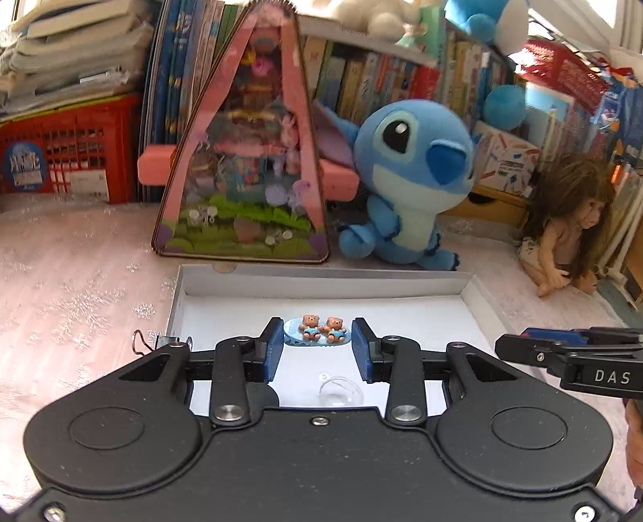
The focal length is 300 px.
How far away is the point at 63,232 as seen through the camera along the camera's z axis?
246 millimetres

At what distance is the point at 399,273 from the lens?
0.283 meters

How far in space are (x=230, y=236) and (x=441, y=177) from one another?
0.212 m

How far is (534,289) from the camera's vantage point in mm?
376

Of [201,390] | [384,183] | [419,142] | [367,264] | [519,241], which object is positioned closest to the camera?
[201,390]

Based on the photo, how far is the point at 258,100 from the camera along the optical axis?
0.711ft

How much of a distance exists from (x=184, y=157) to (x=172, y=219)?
0.063 m

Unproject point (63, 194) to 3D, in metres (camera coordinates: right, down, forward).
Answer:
(-0.333, -0.083, 0.276)

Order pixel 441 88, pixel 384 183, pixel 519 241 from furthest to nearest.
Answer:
pixel 519 241, pixel 441 88, pixel 384 183

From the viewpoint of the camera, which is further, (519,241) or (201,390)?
(519,241)

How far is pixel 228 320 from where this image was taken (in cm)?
23.0

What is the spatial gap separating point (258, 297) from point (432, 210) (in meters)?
0.197

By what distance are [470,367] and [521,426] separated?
31mm

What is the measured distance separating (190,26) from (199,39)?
0.019 m

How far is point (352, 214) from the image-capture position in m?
0.322

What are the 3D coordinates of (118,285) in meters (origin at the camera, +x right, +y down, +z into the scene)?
(-0.179, 0.023, 0.223)

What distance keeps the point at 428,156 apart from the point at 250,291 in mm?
202

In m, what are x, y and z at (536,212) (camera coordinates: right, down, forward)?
(0.361, -0.079, 0.410)

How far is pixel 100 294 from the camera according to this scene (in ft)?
0.686

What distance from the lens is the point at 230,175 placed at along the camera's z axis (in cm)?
25.6

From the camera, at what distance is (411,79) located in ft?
1.095

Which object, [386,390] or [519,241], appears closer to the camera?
[386,390]

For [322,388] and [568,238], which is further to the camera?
[568,238]
